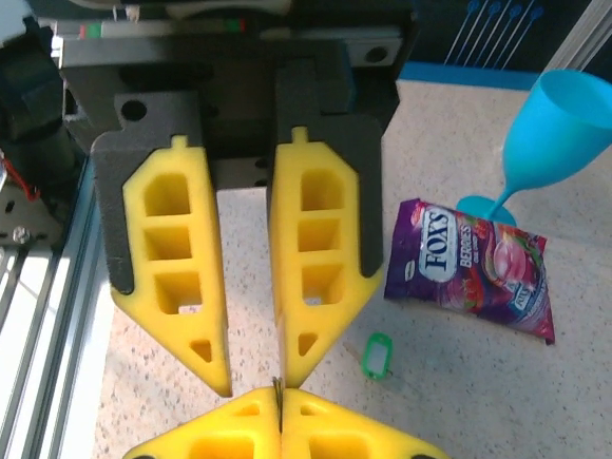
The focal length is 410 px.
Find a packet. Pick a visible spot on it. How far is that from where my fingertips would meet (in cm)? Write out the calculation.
Where the fingertips would meet: at (282, 410), depth ≈ 9.3 cm
Packet: at (462, 263), depth ≈ 40.4 cm
Forward = object depth − fingertip depth = 40.4 − 9.3 = 31.1 cm
Right of the fingertips ≈ 18.2 cm
Down from the fingertips ≈ -2.9 cm
Straight-line distance = √(forward² + right² + down²) = √(31.1² + 18.2² + (-2.9)²) = 36.2 cm
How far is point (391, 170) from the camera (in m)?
0.518
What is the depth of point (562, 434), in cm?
35.0
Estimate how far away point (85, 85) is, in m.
0.104
